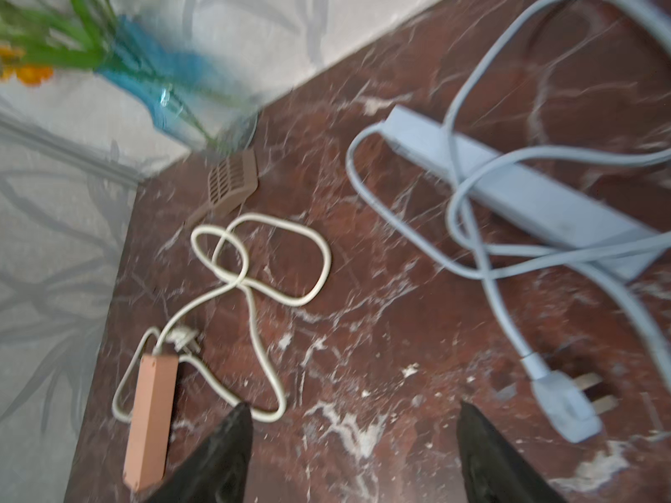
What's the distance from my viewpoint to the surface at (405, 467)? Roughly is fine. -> Approximately 9 in.
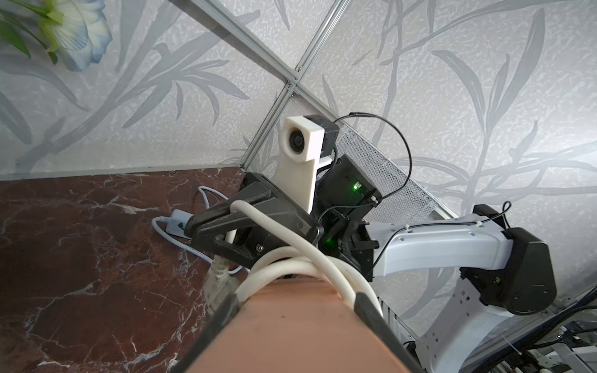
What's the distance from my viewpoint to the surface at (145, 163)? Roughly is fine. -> Approximately 22 in.
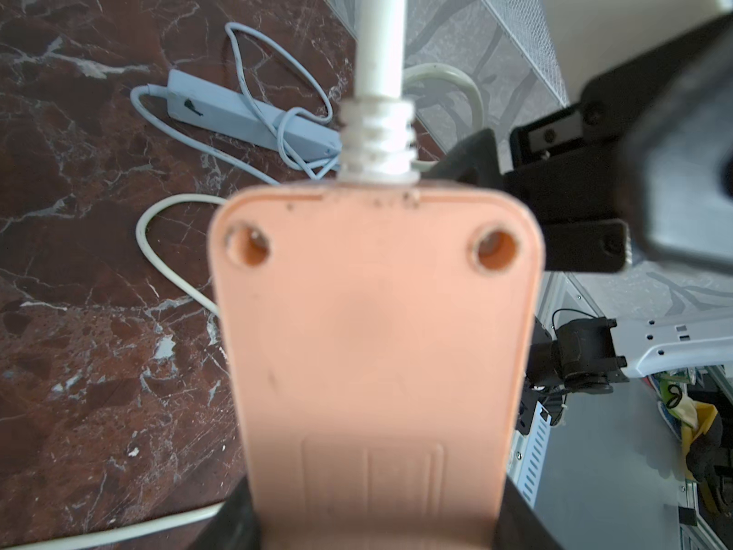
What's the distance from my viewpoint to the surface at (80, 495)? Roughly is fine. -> Approximately 9 in.
